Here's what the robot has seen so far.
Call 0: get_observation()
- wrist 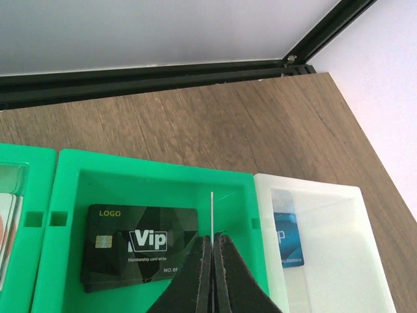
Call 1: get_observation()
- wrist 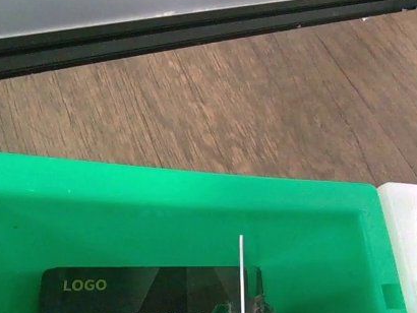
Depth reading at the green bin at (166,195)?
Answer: 10.3 cm
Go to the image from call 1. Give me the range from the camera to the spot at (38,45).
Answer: 25.8 cm
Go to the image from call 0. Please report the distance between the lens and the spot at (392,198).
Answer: 40.5 cm
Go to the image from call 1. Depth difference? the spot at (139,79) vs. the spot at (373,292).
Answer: 10.7 cm
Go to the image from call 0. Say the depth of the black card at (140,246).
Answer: 19.3 cm
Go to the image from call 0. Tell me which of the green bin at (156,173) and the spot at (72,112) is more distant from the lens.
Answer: the spot at (72,112)
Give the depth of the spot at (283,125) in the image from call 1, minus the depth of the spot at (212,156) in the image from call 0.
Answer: -4.2 cm
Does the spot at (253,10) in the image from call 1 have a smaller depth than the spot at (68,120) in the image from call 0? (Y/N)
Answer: N
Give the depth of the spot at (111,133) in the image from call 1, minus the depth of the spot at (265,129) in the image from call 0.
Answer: -13.0 cm
